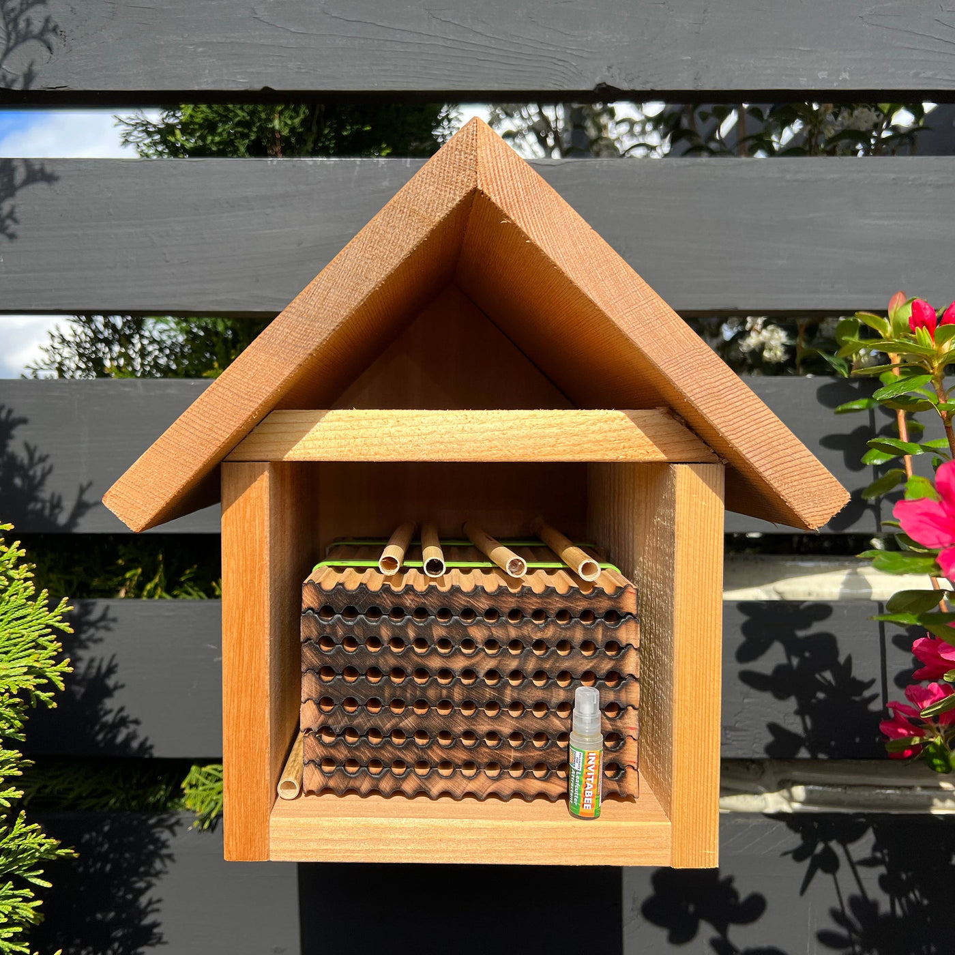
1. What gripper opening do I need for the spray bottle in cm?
1.6
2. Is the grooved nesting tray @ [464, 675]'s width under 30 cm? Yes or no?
Yes
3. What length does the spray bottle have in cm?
6.1
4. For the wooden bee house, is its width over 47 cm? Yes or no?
No
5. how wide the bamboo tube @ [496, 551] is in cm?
0.9
